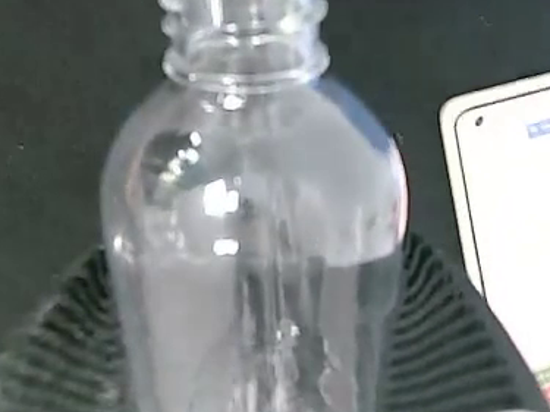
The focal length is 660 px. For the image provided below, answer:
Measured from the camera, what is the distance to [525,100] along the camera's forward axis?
0.855 feet

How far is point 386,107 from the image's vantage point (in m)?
0.247

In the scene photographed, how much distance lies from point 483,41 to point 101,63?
144mm

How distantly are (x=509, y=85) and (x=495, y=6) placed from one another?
0.104 ft

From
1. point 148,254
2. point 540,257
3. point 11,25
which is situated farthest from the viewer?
point 540,257

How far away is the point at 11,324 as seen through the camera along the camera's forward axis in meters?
0.224

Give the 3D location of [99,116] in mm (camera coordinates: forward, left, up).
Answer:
(221, 58, 30)

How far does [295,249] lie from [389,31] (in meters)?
0.167

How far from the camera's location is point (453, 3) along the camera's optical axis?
0.248 metres

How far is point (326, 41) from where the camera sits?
0.237 metres

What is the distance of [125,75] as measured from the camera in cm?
22.1

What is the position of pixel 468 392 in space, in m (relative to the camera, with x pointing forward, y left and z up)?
(0.088, -0.025, -0.024)

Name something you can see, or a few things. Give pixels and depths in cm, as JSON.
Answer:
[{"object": "white phone", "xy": [540, 239], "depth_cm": 27.2}]

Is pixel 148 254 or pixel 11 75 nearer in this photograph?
pixel 148 254

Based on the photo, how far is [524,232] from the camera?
0.883 ft

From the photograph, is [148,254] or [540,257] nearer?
[148,254]

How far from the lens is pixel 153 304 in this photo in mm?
100

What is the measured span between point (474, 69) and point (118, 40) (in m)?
0.135
